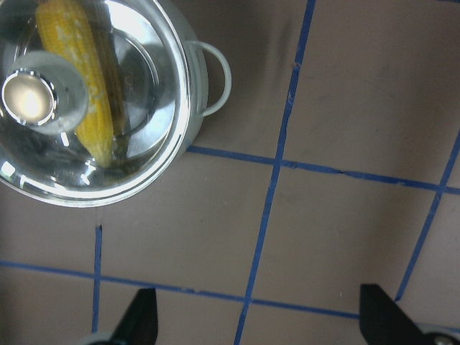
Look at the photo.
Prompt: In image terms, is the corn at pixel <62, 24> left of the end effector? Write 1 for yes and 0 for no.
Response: 1

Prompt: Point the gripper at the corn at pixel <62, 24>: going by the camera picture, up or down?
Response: up

